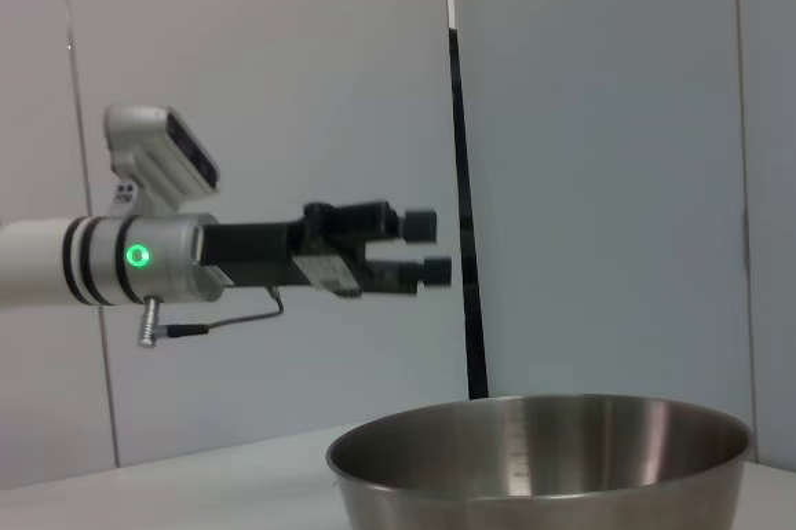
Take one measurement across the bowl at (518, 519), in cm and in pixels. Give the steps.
Real size: about 18.1 cm
Opposite edges: (350, 519), (731, 519)
Size in the image = 731 - 350 = 381 px
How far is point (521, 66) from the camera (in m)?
0.872
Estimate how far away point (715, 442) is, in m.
0.460
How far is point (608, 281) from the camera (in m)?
0.807
